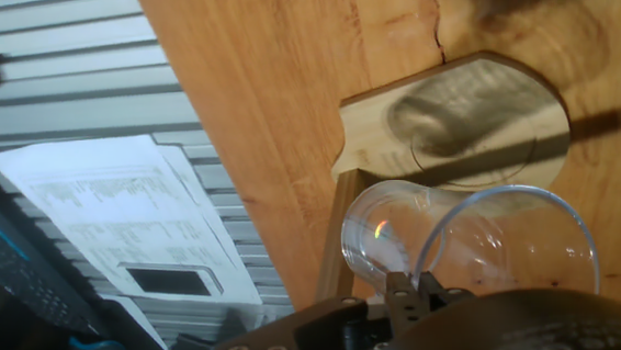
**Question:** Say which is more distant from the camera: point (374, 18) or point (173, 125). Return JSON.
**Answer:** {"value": "point (173, 125)"}

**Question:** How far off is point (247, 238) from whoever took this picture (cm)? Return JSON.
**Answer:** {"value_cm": 59.0}

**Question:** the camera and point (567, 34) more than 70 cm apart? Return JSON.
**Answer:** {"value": false}

